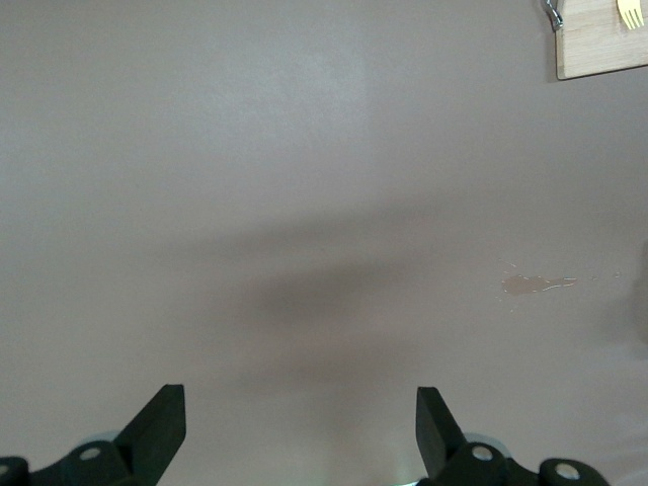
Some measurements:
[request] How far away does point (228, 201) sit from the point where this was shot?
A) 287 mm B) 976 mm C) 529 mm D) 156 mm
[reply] C
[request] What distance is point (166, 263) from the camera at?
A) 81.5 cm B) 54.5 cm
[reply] B
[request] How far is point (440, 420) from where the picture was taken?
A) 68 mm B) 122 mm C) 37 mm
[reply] B
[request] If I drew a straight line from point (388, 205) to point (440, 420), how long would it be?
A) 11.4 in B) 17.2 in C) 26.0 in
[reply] B
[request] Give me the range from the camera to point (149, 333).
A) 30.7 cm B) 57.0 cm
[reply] B
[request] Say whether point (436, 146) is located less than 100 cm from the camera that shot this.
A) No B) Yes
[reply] B
